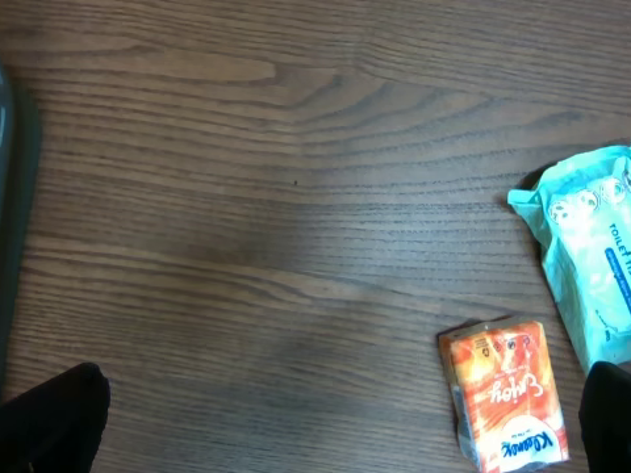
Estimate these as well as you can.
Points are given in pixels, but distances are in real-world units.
The vector from pixel (179, 361) to pixel (408, 154) has a length of 184 mm.
The depth of pixel (33, 22) is 263 mm.
From the viewpoint of this photo, pixel (179, 361) is 255 mm away.
The photo places pixel (345, 230) at a depth of 254 mm.
The camera's distance to pixel (594, 111) comes out to 252 mm.
